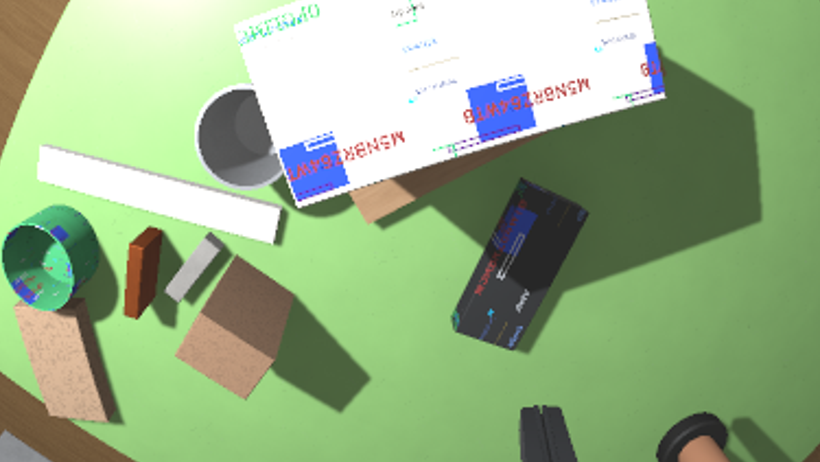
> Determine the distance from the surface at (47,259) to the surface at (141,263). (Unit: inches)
about 5.2 in
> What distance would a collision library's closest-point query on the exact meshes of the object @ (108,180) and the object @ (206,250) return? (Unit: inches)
about 0.3 in
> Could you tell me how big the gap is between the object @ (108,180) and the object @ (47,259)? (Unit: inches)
about 0.8 in
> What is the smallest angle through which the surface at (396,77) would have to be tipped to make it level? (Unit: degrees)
about 0 deg
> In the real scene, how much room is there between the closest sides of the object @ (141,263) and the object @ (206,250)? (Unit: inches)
about 0.5 in
